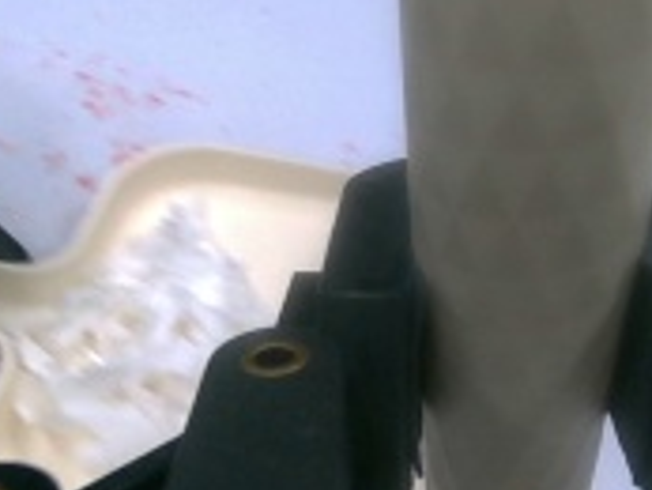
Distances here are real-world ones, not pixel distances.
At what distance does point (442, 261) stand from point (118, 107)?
309 mm

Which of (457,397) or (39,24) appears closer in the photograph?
(457,397)

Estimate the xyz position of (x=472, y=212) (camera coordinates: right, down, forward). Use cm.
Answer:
(1.3, -0.3, 7.3)

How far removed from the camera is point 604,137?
6.5cm

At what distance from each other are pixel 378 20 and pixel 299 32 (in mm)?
46

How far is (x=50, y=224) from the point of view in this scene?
1.008 feet

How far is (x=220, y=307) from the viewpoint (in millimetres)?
281

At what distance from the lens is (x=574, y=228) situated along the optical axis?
7.1 cm

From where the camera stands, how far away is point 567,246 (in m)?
0.073

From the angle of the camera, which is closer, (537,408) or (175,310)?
(537,408)

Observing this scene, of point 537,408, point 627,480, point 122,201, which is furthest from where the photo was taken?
point 122,201

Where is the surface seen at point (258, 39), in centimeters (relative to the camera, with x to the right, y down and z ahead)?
(-3.3, -10.4, 42.0)

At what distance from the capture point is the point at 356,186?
0.325 feet

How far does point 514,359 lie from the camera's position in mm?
83

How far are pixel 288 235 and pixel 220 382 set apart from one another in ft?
0.787

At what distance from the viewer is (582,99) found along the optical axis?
63mm

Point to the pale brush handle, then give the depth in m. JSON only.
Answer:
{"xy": [548, 133], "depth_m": 0.065}

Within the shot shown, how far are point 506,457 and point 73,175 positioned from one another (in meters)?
0.267
